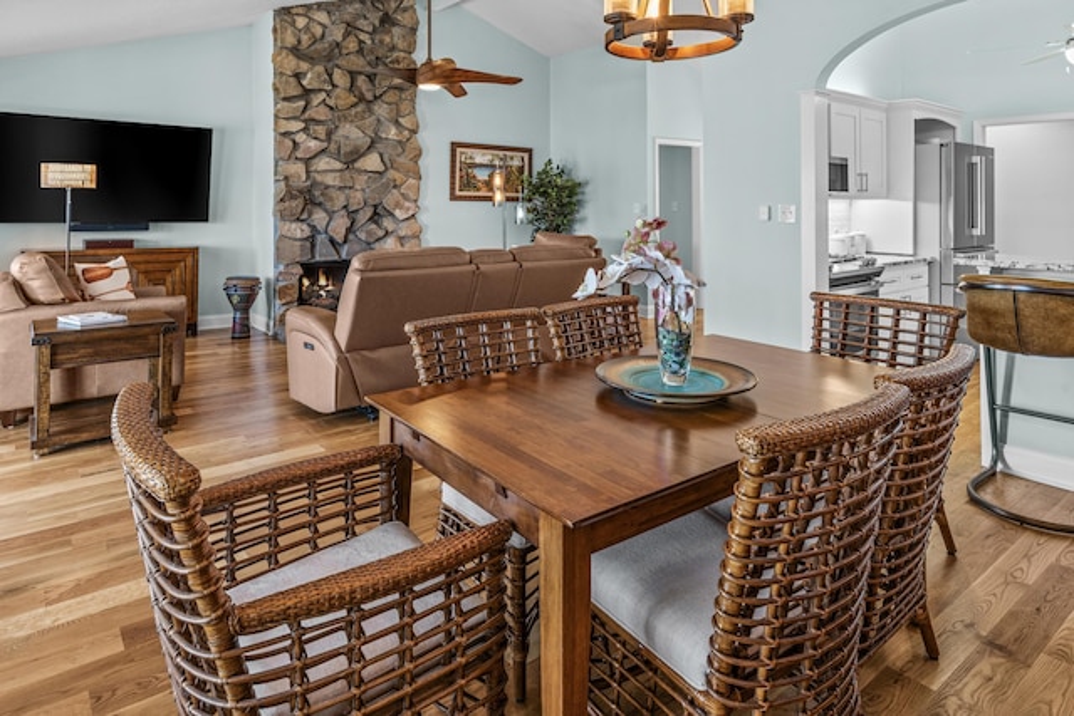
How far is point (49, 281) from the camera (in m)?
3.973
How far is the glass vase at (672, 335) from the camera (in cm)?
181.4
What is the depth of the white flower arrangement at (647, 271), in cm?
178.6
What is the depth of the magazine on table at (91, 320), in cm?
365.8
